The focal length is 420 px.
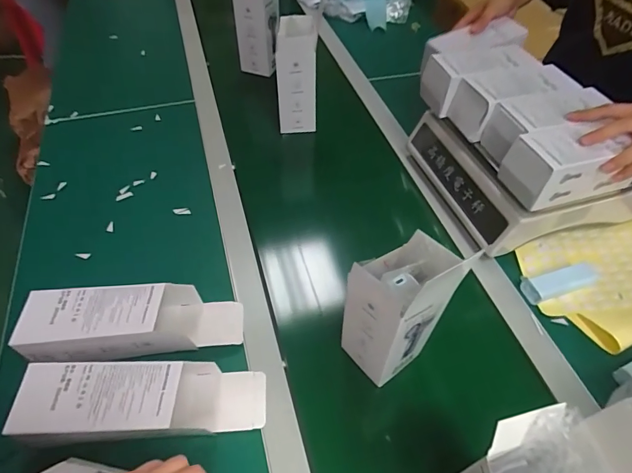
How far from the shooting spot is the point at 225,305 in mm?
582

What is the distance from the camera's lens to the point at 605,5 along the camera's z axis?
0.674 m

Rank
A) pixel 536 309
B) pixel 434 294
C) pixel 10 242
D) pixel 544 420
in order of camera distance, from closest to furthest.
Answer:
pixel 544 420, pixel 434 294, pixel 536 309, pixel 10 242

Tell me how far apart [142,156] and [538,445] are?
74.6cm

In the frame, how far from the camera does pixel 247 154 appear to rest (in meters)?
1.310

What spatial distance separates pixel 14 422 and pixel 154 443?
0.137 meters

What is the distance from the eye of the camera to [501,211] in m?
0.607

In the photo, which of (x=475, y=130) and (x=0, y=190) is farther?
(x=0, y=190)

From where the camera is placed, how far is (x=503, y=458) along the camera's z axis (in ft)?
1.127

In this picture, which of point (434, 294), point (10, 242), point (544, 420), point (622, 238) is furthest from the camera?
point (10, 242)

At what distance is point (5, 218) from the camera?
164.2cm

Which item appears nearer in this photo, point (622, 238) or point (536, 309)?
point (536, 309)

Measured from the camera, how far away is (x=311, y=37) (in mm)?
733

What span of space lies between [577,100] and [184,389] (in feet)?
2.200

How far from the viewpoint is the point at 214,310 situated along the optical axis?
581mm

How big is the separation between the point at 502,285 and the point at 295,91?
49.5 centimetres

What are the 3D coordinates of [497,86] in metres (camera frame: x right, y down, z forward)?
(0.272, -0.224, 0.629)

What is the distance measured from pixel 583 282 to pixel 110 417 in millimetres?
612

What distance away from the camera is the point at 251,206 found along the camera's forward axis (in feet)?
4.971

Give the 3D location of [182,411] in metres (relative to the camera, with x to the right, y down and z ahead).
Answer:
(-0.155, 0.203, 0.487)

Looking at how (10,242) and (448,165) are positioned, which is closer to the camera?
(448,165)

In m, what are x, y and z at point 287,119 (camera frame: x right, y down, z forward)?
(-0.057, -0.230, 0.825)

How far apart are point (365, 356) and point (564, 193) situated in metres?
0.331
